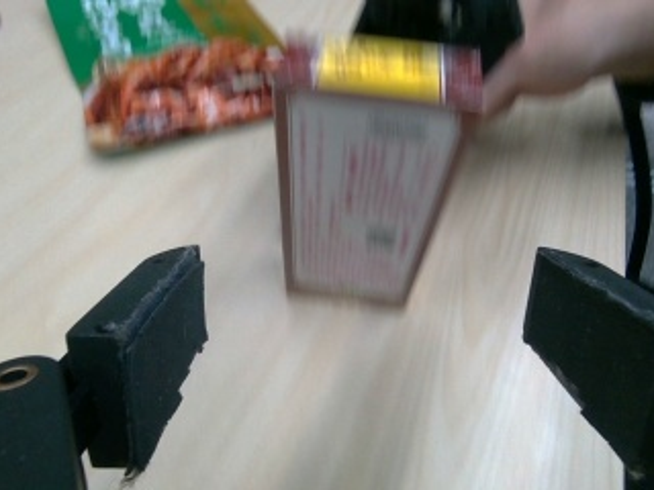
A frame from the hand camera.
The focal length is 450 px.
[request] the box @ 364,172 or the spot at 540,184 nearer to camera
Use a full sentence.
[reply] From the camera's viewpoint, the closer of the box @ 364,172 and the spot at 540,184 is the box @ 364,172.
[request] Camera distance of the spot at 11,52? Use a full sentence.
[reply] Relative to the camera, the spot at 11,52 sits at a depth of 33.9 cm.
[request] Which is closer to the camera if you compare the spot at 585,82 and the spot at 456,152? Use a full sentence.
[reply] In this photo, of the spot at 585,82 and the spot at 456,152, the one closer to the camera is the spot at 456,152.
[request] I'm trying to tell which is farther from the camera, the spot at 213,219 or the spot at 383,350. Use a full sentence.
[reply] In terms of distance to the camera, between the spot at 213,219 and the spot at 383,350 the larger belongs to the spot at 213,219.
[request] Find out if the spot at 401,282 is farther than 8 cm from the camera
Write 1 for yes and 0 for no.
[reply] 1
